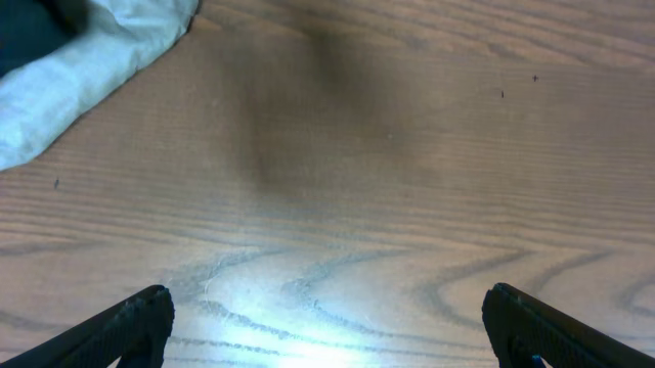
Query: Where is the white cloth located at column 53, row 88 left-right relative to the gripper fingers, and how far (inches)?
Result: left 7.5
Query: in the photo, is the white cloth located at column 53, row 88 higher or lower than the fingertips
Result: higher
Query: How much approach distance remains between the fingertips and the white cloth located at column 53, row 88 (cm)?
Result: 16.1
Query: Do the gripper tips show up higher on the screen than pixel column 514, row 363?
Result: yes
